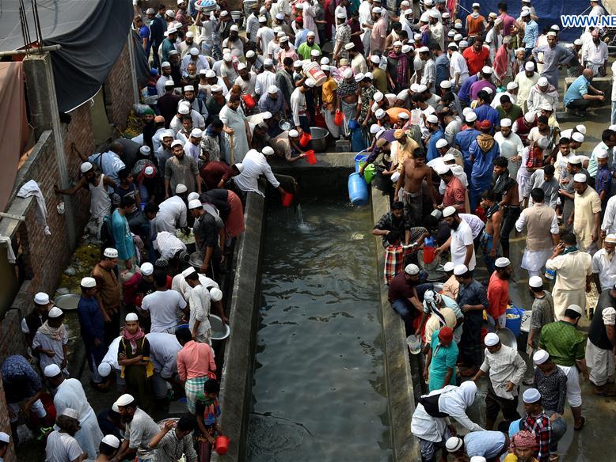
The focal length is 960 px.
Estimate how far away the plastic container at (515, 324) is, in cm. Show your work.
Edge pixels: (521, 309), (517, 339)
True span ≈ 39.0 cm
Span in pixels = √((521 - 517)² + (339 - 309)²) = 30 px
Distance from the camera = focal length · true span / span in pixels = 960 · 39.0 / 30 = 1248.0 cm
